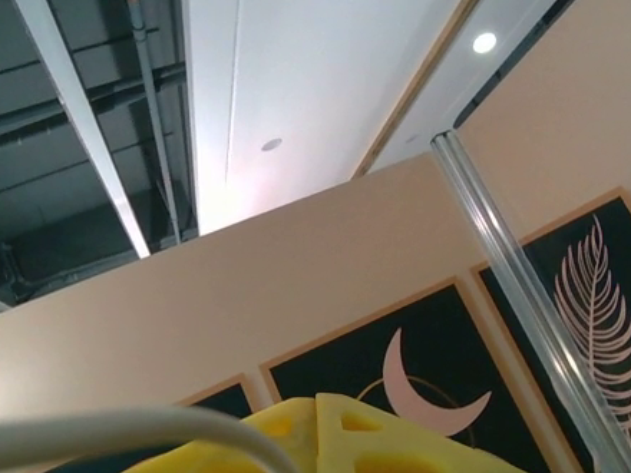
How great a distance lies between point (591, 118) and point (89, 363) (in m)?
0.69

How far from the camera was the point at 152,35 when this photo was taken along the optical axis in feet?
10.48

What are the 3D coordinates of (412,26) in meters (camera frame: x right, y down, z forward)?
(0.498, -1.083, 2.891)

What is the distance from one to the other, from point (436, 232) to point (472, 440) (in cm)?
30.4

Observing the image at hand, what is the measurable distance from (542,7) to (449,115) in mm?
1147

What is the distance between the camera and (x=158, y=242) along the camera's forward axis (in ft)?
16.33

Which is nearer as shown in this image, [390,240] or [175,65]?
[390,240]

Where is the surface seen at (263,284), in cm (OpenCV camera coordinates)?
(-7.5, 6.8, 80.7)

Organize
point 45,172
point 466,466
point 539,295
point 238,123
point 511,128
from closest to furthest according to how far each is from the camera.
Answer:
1. point 466,466
2. point 511,128
3. point 539,295
4. point 238,123
5. point 45,172

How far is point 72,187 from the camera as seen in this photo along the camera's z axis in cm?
441.1

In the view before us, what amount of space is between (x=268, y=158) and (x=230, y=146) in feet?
1.39

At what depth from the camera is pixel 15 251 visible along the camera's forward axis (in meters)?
4.68

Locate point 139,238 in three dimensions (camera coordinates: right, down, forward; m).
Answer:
(-1.203, 0.014, 3.848)

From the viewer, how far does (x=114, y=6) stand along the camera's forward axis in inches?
117.46

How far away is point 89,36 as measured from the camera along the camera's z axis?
10.156 feet

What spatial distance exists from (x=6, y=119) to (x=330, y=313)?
2.24 m

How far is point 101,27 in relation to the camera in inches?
121.24

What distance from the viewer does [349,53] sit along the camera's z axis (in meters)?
2.85

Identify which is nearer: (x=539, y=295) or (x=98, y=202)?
(x=539, y=295)

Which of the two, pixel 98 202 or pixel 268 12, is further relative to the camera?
pixel 98 202

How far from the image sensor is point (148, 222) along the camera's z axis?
5018 millimetres

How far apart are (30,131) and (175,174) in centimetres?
168.2

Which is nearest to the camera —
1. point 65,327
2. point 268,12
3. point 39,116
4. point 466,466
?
point 466,466
